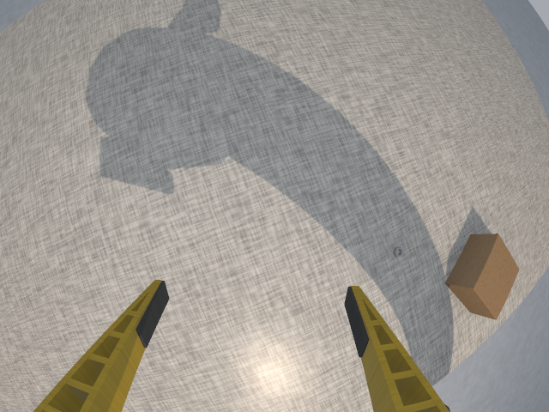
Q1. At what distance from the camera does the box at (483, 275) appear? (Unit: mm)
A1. Approximately 216 mm.

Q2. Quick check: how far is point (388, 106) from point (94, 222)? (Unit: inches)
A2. Approximately 13.3 in.

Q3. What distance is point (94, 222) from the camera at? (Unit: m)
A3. Approximately 0.218 m.

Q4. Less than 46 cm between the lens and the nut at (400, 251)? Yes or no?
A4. Yes.

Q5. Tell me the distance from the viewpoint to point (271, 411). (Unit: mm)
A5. Approximately 220 mm.

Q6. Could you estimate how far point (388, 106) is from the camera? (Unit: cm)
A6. Approximately 27.2 cm.

